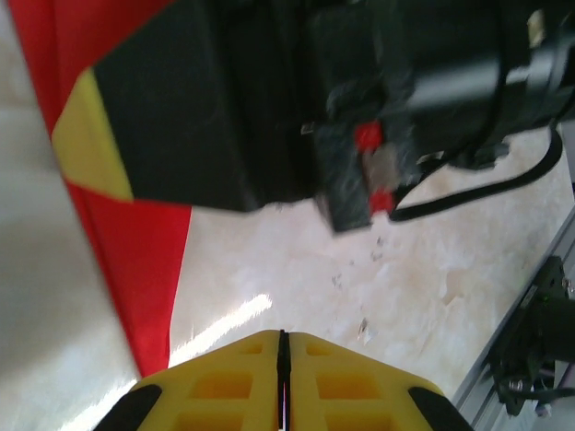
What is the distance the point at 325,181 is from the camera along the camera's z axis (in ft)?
0.250

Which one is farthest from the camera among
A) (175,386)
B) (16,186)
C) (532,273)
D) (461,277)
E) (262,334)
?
(532,273)

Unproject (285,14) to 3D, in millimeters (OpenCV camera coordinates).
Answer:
(-1, -51, 91)

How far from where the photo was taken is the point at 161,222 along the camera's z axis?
0.471ft

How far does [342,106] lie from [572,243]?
0.573 m

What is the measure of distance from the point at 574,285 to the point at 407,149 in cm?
55.8

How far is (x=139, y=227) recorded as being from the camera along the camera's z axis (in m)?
0.138

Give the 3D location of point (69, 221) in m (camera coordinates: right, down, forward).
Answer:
(-0.076, 0.002, 0.124)

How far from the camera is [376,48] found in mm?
70

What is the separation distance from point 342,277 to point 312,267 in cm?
2.4

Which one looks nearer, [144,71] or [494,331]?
[144,71]

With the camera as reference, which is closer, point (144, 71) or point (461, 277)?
point (144, 71)

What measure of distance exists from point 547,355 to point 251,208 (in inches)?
15.42

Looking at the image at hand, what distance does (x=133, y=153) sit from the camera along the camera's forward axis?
96mm

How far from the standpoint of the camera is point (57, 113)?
0.401 ft

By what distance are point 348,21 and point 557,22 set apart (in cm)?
6.2

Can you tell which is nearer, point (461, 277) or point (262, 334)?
point (262, 334)

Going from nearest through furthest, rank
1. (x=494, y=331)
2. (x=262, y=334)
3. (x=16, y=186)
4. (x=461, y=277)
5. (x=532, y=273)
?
(x=262, y=334)
(x=16, y=186)
(x=461, y=277)
(x=494, y=331)
(x=532, y=273)

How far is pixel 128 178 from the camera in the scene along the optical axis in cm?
9.7

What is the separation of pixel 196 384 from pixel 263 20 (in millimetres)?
88

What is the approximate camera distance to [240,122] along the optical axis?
97 mm

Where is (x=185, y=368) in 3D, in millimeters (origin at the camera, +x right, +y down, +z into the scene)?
(-20, 30, 70)

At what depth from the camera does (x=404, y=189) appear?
0.081 meters
